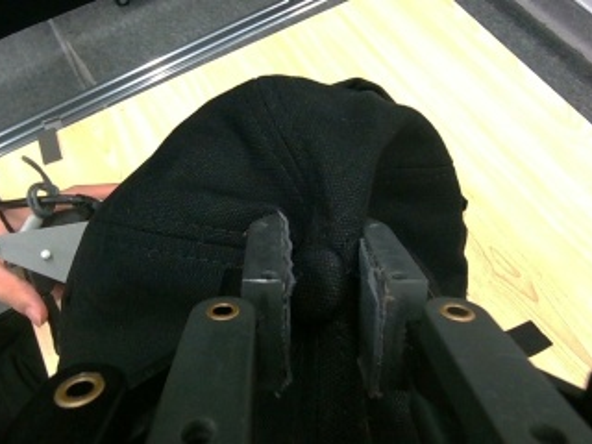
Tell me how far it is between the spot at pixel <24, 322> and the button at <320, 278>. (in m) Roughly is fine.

Somewhere around 0.54 m.

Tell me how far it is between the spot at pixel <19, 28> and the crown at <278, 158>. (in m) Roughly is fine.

Somewhere around 1.53 m.

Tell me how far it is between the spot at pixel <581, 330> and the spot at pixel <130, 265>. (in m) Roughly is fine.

Somewhere around 0.39 m.

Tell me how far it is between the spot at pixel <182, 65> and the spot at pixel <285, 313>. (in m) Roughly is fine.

Somewhere around 1.34 m.

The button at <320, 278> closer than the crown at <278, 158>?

yes

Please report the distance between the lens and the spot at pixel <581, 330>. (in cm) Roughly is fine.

36 cm.

